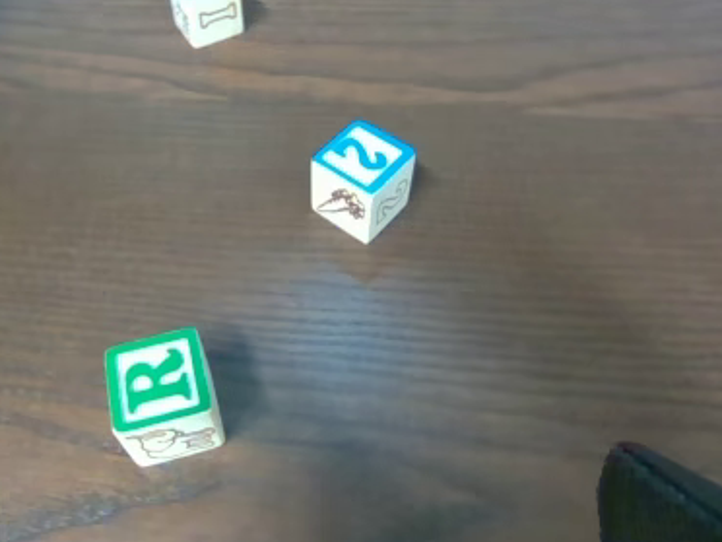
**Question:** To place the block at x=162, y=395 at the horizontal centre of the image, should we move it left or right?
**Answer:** right

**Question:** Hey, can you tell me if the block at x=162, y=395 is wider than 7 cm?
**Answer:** No.

